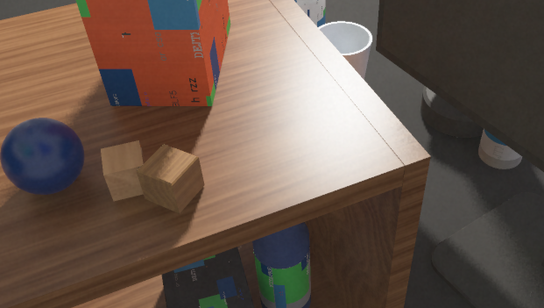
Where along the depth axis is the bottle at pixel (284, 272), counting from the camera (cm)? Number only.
49.9

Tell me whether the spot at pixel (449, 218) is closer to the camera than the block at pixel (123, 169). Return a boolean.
false

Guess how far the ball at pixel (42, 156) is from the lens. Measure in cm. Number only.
31.5

